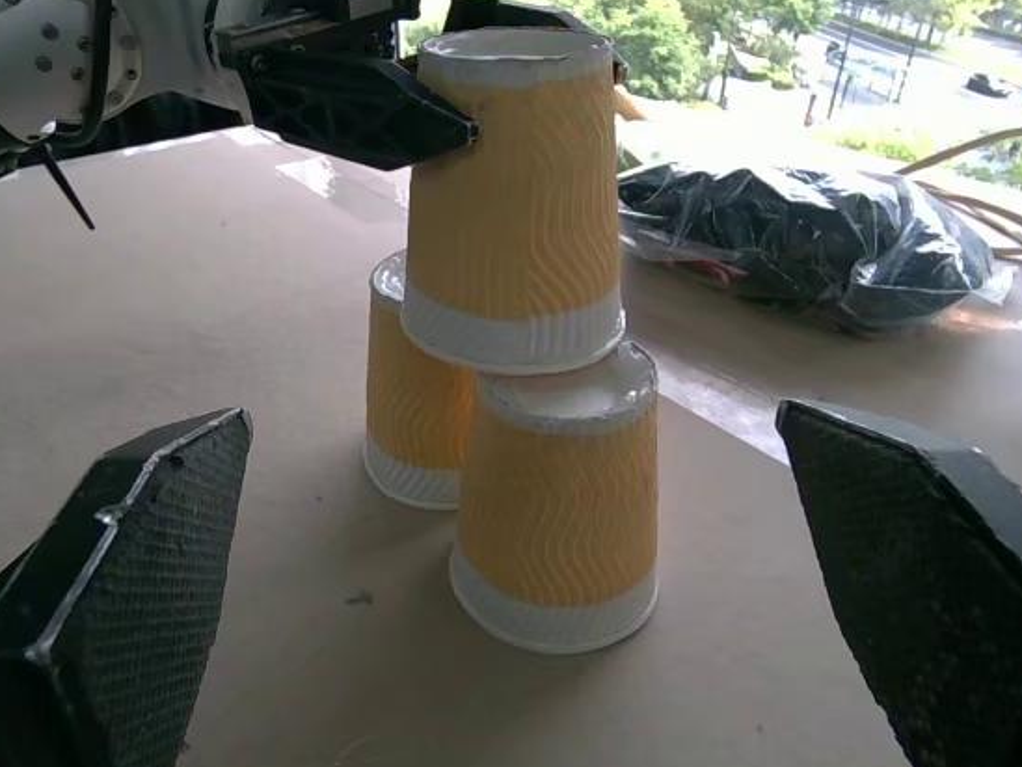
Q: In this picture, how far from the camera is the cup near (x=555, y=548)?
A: Roughly 21.7 centimeters
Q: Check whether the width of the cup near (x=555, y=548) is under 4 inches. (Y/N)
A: Y
